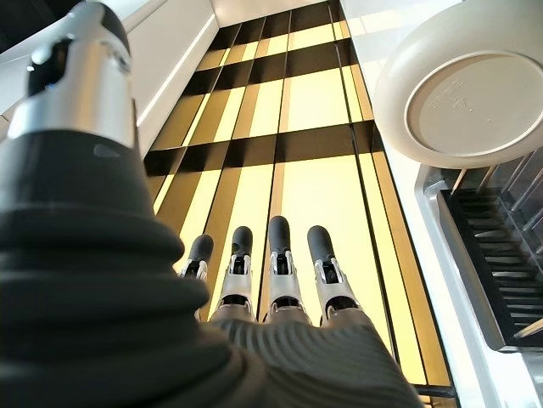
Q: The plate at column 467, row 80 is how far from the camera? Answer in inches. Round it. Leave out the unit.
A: 10
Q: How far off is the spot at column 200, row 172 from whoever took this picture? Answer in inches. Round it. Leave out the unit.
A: 38
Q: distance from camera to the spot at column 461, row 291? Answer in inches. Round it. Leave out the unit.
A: 13
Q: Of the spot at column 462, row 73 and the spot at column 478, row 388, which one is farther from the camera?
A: spot at column 478, row 388
